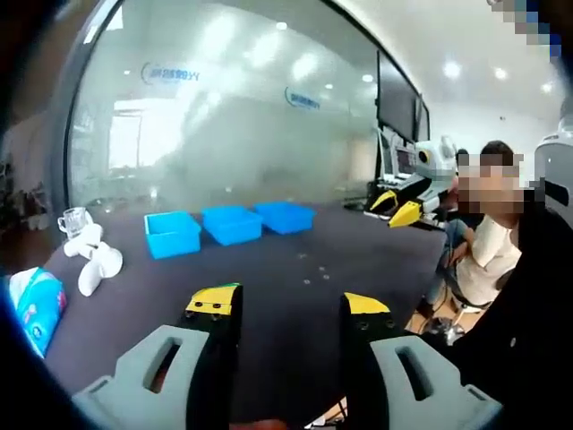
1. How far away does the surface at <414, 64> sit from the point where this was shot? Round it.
About 59 inches.
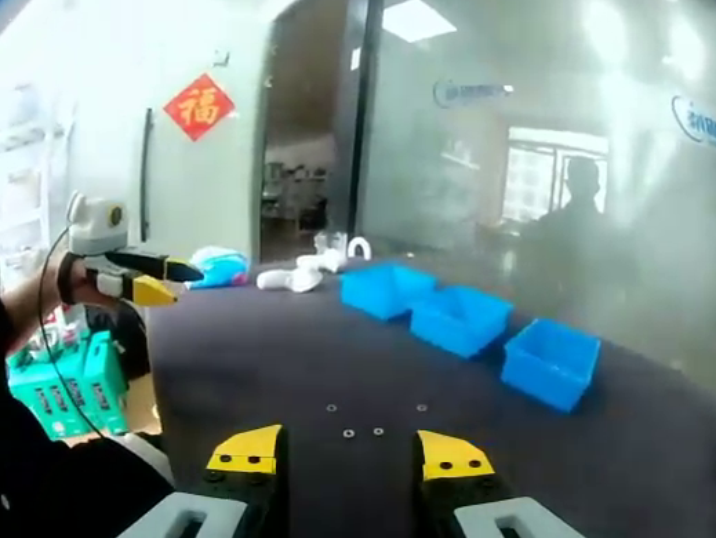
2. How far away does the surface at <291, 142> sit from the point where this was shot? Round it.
About 61 inches.
